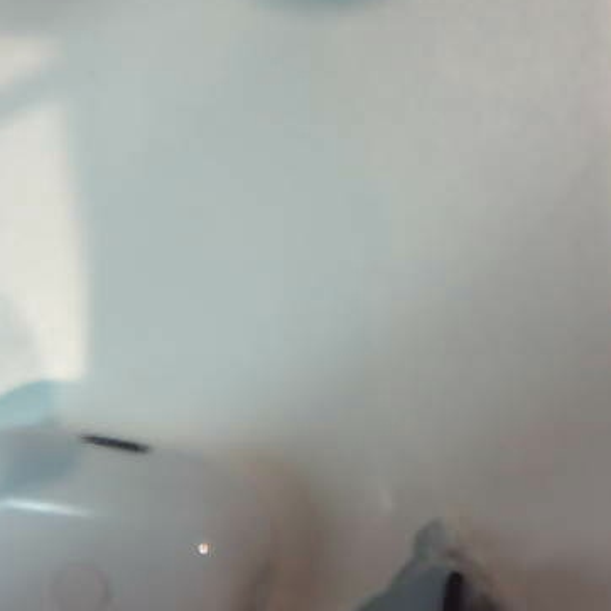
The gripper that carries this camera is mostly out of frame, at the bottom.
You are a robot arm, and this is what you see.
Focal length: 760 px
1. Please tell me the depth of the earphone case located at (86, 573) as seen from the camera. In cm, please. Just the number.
8.4
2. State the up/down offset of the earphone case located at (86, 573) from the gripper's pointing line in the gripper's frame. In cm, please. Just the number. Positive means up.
+1.3
